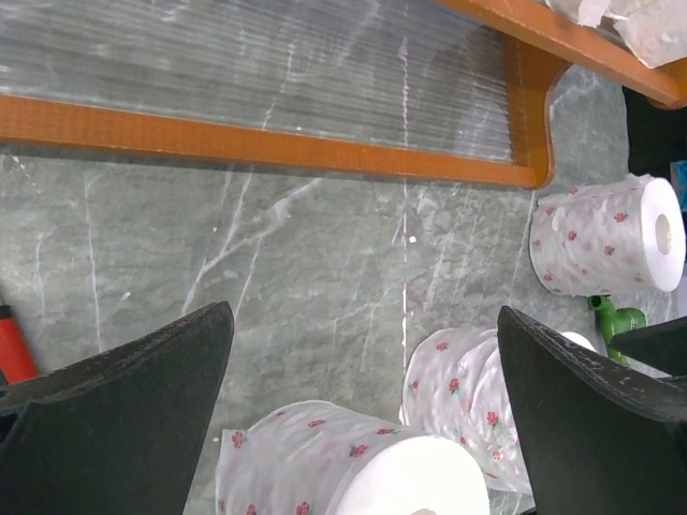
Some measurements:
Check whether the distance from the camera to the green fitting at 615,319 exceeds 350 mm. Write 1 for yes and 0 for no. 1
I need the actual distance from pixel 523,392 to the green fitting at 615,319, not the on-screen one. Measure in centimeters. 50.0 cm.
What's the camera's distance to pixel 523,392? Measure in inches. 4.6 in.
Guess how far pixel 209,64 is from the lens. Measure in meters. 0.298 m.
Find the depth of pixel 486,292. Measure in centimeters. 43.3 cm.
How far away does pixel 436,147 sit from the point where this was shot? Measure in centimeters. 40.8 cm.
